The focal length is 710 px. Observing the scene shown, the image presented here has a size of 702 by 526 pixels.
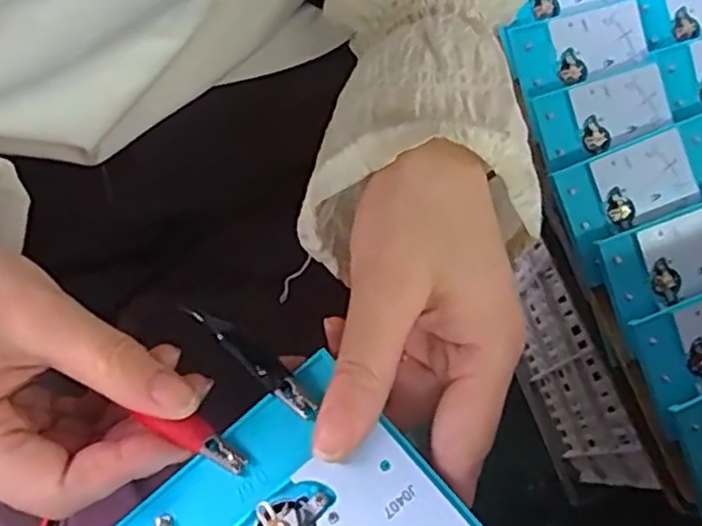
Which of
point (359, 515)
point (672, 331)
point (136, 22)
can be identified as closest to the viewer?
point (359, 515)

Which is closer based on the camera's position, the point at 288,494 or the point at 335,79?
the point at 288,494

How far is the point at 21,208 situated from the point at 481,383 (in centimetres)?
22.6

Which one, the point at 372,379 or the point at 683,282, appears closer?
the point at 372,379

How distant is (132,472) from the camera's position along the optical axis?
0.24m

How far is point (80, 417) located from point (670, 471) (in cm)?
44.9

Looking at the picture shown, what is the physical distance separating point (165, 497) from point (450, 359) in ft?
0.36

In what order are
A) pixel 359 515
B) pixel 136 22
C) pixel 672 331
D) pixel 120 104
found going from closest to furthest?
pixel 359 515 < pixel 136 22 < pixel 120 104 < pixel 672 331

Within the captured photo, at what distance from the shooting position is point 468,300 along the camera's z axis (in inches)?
9.02

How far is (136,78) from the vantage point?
32.2cm

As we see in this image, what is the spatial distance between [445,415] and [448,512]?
31 millimetres

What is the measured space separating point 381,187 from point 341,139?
1.00 inches

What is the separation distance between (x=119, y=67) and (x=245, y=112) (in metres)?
0.07

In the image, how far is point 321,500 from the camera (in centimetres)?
22.9

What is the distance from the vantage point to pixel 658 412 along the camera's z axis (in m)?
0.53

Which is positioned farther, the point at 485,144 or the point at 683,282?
the point at 683,282

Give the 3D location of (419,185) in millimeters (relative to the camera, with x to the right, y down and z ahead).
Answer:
(22, -25, 229)

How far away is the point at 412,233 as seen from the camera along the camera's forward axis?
0.23 m

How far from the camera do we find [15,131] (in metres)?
0.32

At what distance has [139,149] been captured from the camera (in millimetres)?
364

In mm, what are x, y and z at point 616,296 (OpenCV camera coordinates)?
(206, 26, 546)

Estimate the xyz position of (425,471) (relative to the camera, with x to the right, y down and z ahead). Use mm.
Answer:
(24, 66, 224)

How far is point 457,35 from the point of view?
0.26m
